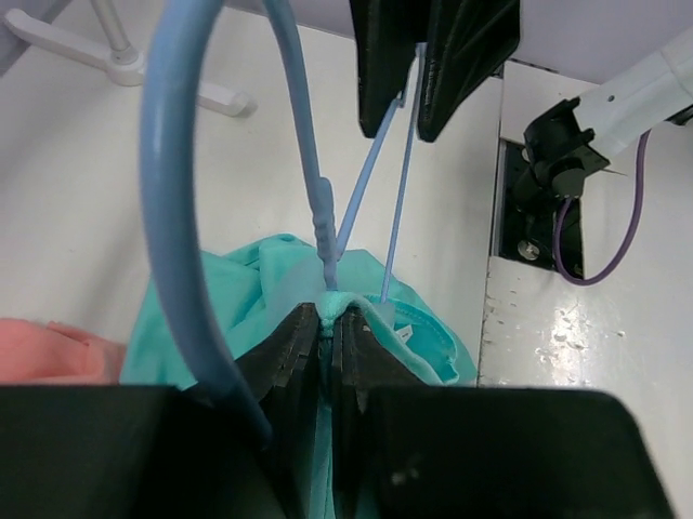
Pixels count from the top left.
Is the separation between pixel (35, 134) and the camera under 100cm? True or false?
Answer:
true
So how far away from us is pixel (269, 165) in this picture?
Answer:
56.4cm
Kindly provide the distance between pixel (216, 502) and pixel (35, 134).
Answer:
65.5cm
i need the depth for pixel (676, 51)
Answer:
37.6cm
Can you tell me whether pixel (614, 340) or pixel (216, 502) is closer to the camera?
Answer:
pixel (216, 502)
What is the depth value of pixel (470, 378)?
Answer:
45.2cm
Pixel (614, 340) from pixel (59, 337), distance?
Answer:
62.1cm
